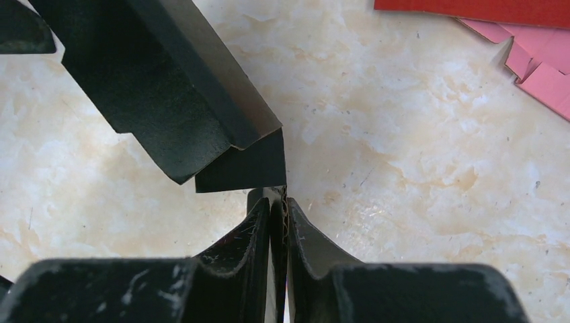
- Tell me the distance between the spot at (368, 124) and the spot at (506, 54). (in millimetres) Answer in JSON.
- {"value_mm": 125}
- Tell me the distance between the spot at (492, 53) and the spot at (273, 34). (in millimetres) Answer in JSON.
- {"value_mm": 179}
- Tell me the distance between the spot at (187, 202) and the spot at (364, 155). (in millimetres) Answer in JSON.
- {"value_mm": 155}
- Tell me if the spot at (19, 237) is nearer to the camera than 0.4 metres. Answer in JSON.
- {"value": true}
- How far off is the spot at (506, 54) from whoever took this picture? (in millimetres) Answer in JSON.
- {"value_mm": 233}
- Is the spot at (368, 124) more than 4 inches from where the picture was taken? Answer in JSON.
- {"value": true}
